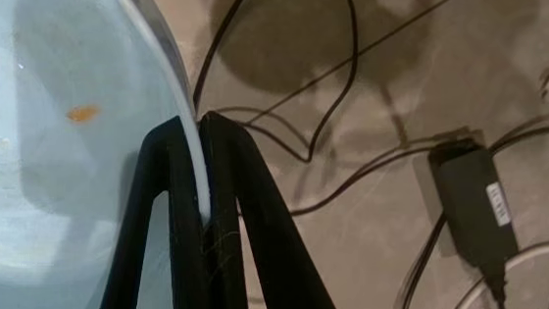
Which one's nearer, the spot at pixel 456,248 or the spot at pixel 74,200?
the spot at pixel 74,200

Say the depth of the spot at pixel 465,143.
646 mm

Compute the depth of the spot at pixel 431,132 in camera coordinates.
656 mm

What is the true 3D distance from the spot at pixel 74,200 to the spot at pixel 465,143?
533 mm

